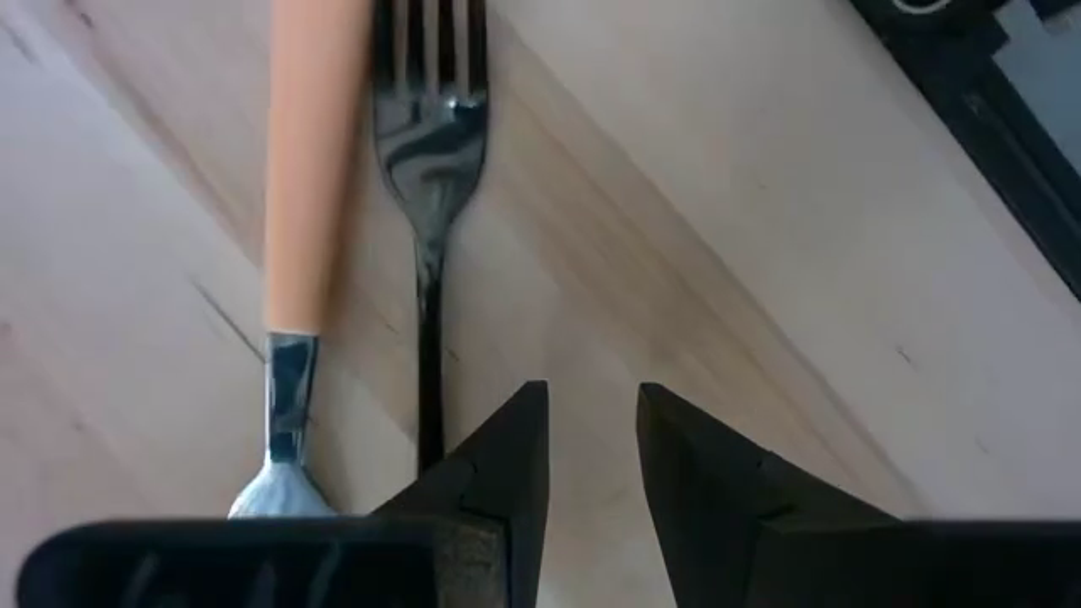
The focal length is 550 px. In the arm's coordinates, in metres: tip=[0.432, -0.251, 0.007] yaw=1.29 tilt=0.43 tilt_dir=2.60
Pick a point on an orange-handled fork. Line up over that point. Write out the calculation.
Orange-handled fork: at (313, 169)
Spot straight below the gripper: (588, 400)
Offset right in the image ~ -0.055 m
Offset up in the image ~ 0.046 m
Image right, in the arm's axes = (cos(yaw), sin(yaw)) = (cos(1.29), sin(1.29)) = (0.277, 0.961)
Image up, in the arm's axes = (-sin(yaw), cos(yaw)) = (-0.961, 0.277)
Move = offset right * image right + offset up * image up = -0.055 * (0.277, 0.961) + 0.046 * (-0.961, 0.277) = (-0.059, -0.040) m
Target = tip + move = (0.432, -0.251) + (-0.059, -0.040) = (0.373, -0.291) m
Distance to move = sqrt((-0.059)**2 + (-0.040)**2) = 0.071 m
Already lined up (within 0.02 m)? 0.071 >= 0.02, so no
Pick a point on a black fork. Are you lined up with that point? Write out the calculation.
Black fork: at (431, 186)
Spot straight below the gripper: (588, 400)
Offset right in the image ~ -0.033 m
Offset up in the image ~ 0.045 m
Image right, in the arm's axes = (cos(yaw), sin(yaw)) = (cos(1.29), sin(1.29)) = (0.277, 0.961)
Image up, in the arm's axes = (-sin(yaw), cos(yaw)) = (-0.961, 0.277)
Move = offset right * image right + offset up * image up = -0.033 * (0.277, 0.961) + 0.045 * (-0.961, 0.277) = (-0.052, -0.019) m
Target = tip + move = (0.432, -0.251) + (-0.052, -0.019) = (0.380, -0.270) m
Distance to move = sqrt((-0.052)**2 + (-0.019)**2) = 0.055 m
Lined up (within 0.02 m)? 0.055 >= 0.02, so no
